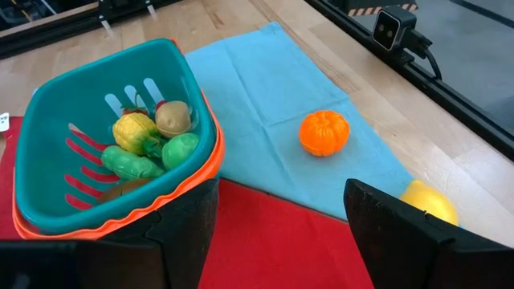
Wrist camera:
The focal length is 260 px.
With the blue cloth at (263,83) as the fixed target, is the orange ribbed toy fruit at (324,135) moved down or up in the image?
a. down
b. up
b. up
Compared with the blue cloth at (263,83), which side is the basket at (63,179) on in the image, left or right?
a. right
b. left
b. left
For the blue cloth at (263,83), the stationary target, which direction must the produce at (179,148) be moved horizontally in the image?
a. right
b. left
a. right
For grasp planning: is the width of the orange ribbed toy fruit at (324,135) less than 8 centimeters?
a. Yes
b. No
a. Yes
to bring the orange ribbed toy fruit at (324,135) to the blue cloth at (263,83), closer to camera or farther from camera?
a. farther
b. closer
a. farther
